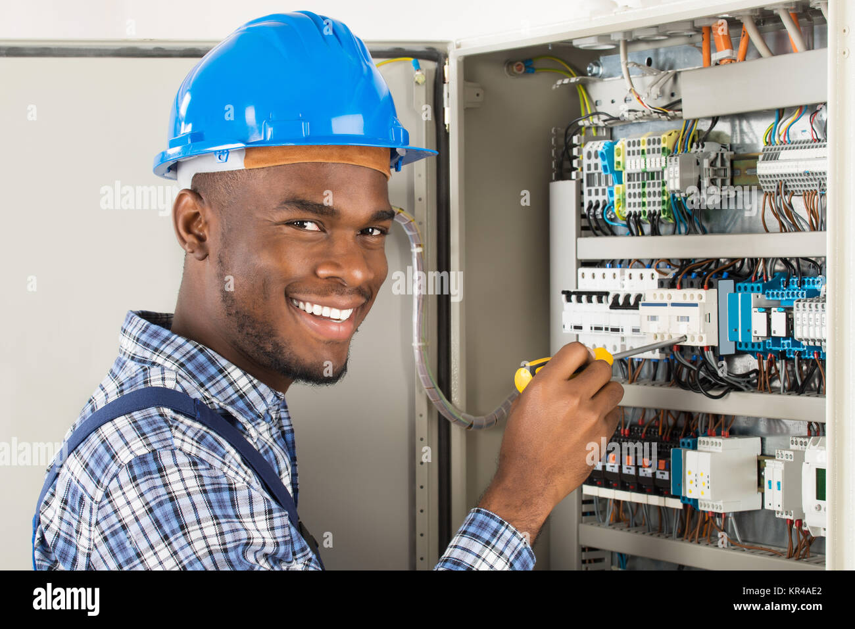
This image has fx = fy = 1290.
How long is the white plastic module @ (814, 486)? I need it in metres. It's about 0.104 m long.
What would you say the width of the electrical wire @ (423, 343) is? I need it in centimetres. roughly 1.8 cm
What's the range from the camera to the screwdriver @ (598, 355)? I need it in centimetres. Around 135.8 cm.
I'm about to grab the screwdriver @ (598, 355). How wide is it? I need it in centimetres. About 2.5 cm, judging by the image.
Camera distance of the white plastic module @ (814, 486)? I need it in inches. About 53.3 in.
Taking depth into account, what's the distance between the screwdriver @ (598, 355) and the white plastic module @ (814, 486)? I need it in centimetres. The distance is about 26.5 cm.
